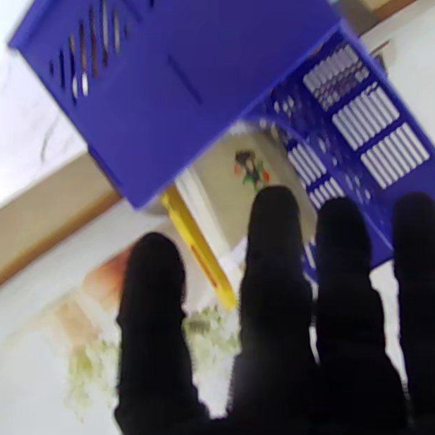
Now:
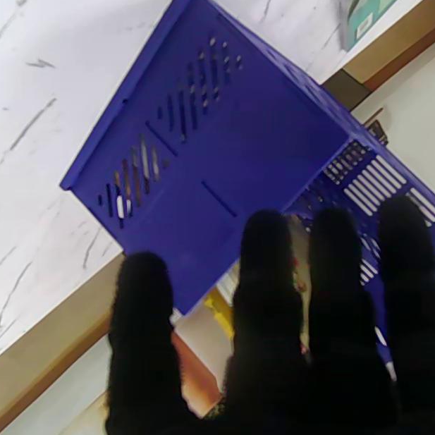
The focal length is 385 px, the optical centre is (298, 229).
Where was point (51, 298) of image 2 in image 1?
[3, 187]
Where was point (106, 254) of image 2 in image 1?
[68, 148]
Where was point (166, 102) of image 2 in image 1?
out of view
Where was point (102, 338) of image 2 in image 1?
[63, 242]
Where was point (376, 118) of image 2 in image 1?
[380, 51]
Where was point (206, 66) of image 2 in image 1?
out of view
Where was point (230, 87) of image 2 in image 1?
out of view
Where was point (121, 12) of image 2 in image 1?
out of view
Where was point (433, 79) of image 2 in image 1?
out of view
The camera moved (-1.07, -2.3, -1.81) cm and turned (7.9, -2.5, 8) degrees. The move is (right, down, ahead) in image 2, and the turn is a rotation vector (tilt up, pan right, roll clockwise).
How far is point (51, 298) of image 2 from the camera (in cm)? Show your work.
Match in image 1: (3, 187)
Lens distortion: small
Corrected for the turn = (3, 187) rotated by (-7.9, 2.5, -8) degrees = (29, 280)
Shift in x = 29 - 51 = -22 px
Pixels from centre = 29 - 298 = -269 px
Depth = (focal length * move right - pixels from centre * move ahead) / shift = (385 * (-1.07) - (-269) * (-1.81)) / (-22) = (-411.95 - 486.89) / (-22) = -898.84 / (-22) = 40.9 cm
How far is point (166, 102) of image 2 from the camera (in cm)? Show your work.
Match in image 1: out of view, so can't triangulate
Depth ≈ 23.2 cm
